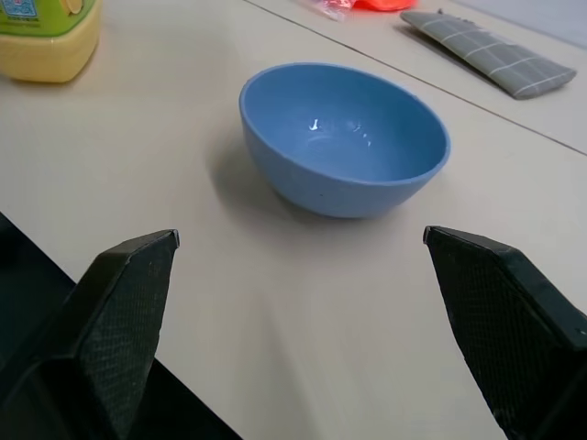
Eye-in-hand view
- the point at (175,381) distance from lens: 156 mm
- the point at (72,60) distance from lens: 271 mm
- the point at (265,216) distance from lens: 225 mm
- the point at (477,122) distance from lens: 370 mm
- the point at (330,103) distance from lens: 271 mm
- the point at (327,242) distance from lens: 218 mm
